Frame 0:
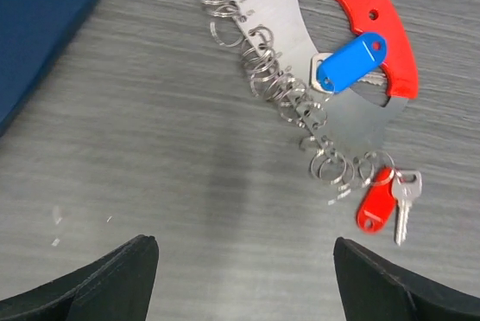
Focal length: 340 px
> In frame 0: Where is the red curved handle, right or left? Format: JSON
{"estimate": "right"}
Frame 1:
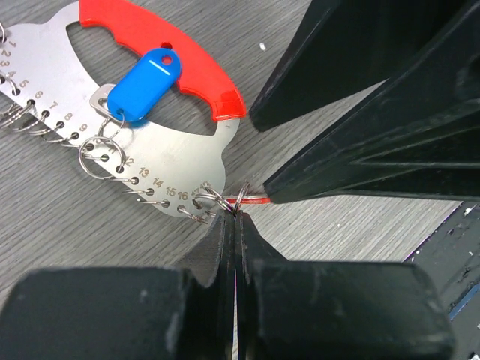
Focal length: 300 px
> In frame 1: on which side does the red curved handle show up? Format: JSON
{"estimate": "left"}
